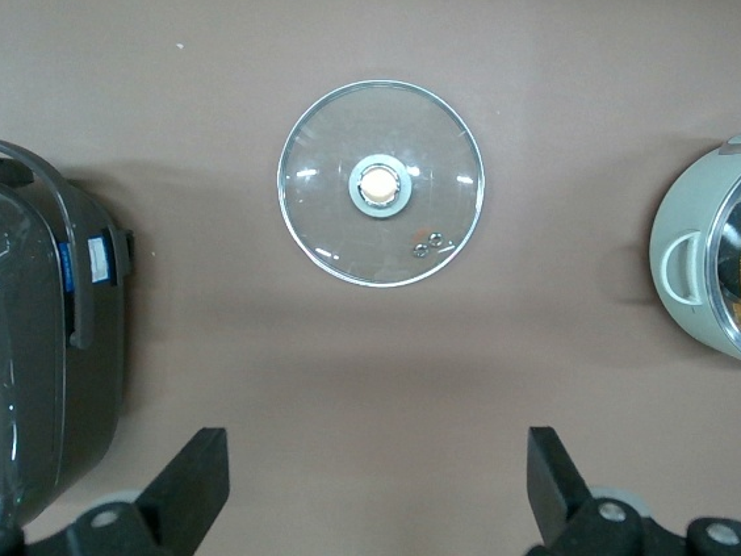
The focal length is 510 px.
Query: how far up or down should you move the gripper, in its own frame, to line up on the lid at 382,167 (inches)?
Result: 4.5 in up
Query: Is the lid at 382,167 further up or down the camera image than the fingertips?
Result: Up
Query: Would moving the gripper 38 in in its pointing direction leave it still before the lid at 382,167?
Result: Nope
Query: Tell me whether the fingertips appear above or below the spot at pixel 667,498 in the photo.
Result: Above
